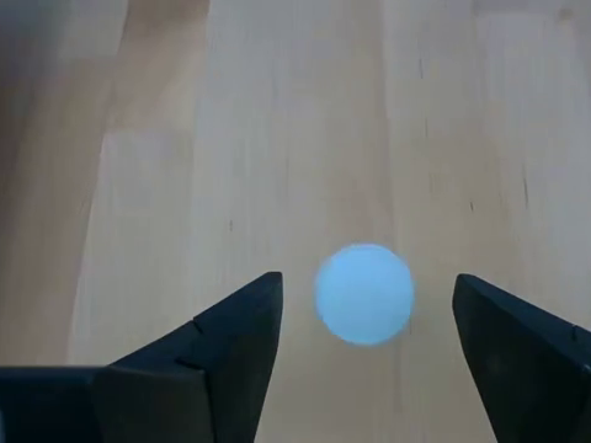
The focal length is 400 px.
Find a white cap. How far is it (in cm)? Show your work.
Location: (362, 294)
Opposite edges: (364, 244), (364, 345)
Size in pixels = 345 - 244 = 101 px
True size: about 2.6 cm
Depth = focal length * true size / size in pixels = 400 * 2.6 / 101 = 10.3 cm
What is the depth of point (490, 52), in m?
0.193
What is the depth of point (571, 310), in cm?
15.5
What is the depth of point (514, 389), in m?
0.076
